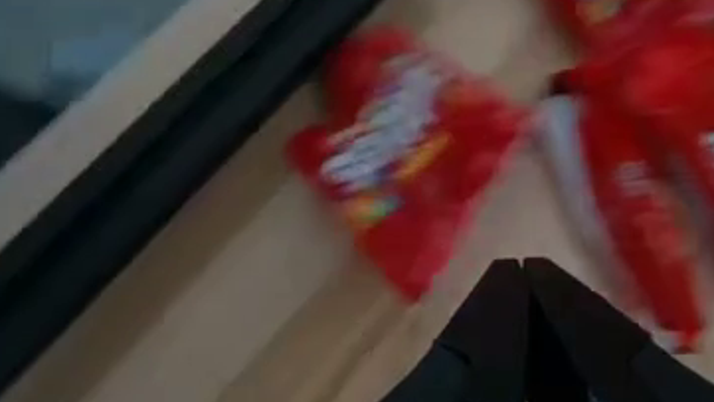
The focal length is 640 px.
| the dark frame rail at (212, 113) camera depth (cm) | 17.0 |
| the spot at (313, 244) camera depth (cm) | 18.3 |
| the spot at (390, 171) camera depth (cm) | 16.4 |
| the spot at (267, 248) camera depth (cm) | 18.2 |
